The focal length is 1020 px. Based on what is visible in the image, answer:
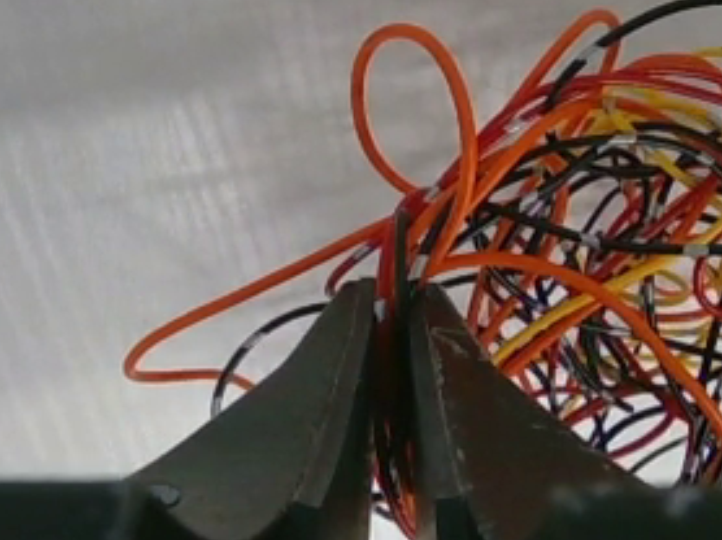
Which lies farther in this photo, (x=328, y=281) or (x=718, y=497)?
(x=328, y=281)

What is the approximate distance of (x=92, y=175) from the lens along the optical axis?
194 millimetres

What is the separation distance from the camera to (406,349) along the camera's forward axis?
12.8 cm

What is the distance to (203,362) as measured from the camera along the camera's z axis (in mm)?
220

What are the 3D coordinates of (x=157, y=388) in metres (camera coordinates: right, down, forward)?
(-0.043, 0.025, 0.220)

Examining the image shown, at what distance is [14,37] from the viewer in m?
0.18

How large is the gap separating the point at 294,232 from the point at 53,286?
0.05 meters

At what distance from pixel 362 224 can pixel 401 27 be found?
4.3 cm

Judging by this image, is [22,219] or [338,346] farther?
[22,219]

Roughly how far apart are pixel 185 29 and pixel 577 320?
0.09 metres

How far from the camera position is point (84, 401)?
0.712 feet

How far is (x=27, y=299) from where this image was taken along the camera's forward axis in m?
0.20

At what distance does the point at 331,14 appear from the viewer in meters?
0.19

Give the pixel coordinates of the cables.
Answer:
[655,253]

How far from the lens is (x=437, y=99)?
8.07 inches

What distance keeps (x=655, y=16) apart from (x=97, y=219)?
11.9 cm

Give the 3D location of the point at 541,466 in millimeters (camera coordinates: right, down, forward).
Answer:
(14, 16, 82)
